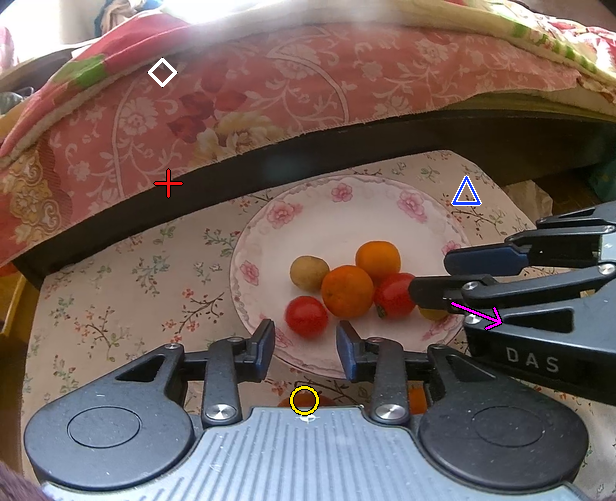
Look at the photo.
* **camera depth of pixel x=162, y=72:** 20.7 centimeters
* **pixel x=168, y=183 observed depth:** 26.7 centimeters
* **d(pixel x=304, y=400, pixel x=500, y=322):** 11.2 centimeters
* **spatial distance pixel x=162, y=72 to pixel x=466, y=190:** 33.9 centimeters
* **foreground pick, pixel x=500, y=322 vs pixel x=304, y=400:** pixel x=500, y=322
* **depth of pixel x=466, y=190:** 27.7 centimeters
